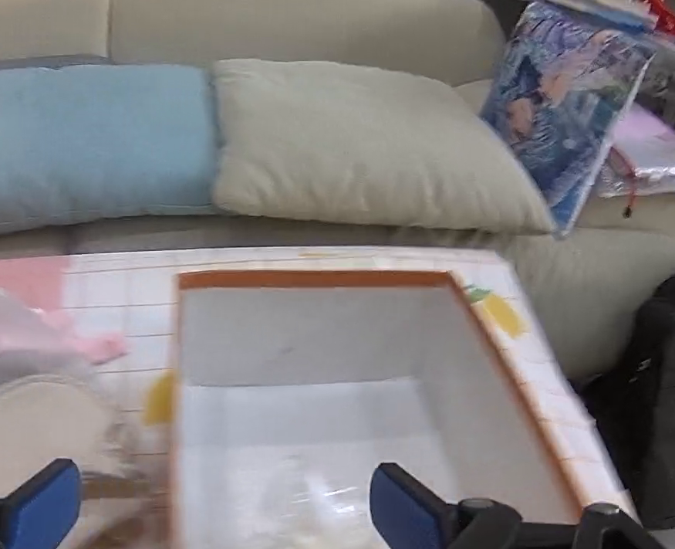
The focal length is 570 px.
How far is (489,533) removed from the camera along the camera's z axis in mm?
83

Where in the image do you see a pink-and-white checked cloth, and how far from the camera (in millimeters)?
(113,284), 568 millimeters

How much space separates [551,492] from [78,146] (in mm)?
625

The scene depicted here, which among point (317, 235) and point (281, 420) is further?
point (317, 235)

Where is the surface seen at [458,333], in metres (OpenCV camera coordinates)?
(0.093, 0.043, 0.435)

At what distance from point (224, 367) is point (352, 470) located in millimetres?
131

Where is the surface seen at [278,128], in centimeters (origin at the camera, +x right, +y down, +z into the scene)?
(-6.9, -18.3, 71.2)

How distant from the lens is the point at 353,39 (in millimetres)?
1294

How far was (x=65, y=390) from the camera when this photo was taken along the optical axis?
0.391 metres

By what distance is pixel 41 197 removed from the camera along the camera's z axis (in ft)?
2.029

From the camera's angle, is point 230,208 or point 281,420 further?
point 230,208

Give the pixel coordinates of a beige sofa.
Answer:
(275,15)

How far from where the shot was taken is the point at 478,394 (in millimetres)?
400

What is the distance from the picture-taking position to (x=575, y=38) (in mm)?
824

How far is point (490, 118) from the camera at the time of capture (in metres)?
0.985

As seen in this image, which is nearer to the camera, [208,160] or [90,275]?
[90,275]

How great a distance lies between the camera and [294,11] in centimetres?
125.0

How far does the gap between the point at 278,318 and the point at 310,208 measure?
26.4 centimetres

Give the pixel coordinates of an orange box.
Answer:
[505, 354]

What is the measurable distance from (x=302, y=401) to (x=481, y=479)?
0.536ft
